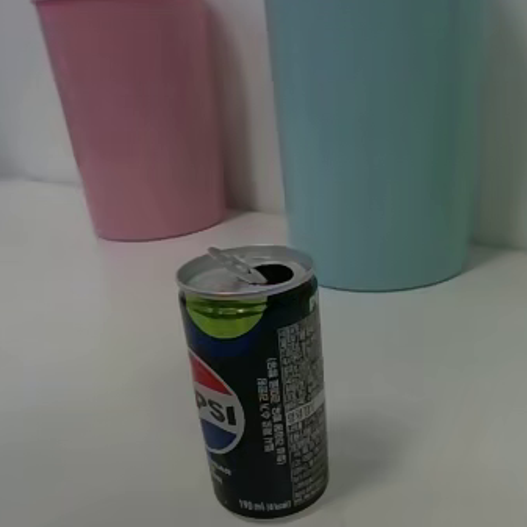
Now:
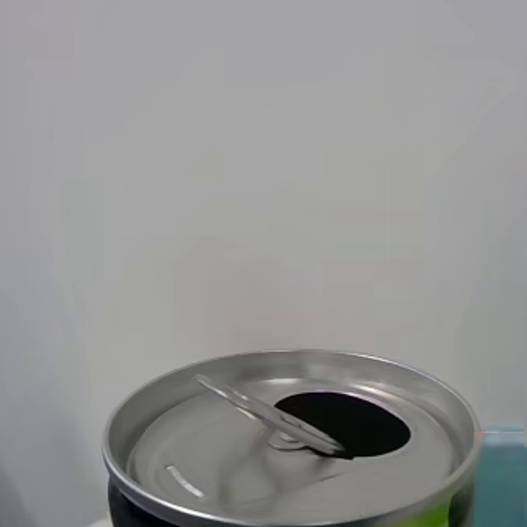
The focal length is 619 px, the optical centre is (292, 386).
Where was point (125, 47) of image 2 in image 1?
out of view
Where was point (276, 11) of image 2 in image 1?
out of view
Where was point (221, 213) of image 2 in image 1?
out of view
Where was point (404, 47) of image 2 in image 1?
out of view
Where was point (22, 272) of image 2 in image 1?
out of view
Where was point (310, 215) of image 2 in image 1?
out of view
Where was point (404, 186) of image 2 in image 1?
out of view
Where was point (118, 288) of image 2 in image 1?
out of view
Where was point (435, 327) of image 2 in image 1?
out of view
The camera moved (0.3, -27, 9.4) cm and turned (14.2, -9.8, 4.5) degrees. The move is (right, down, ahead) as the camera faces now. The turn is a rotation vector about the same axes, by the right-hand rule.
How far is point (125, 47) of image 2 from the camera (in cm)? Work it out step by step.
Match in image 1: out of view, so can't triangulate
Depth ~ 59.7 cm
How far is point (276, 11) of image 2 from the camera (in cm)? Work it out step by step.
Match in image 1: out of view, so can't triangulate
Depth ~ 45.8 cm
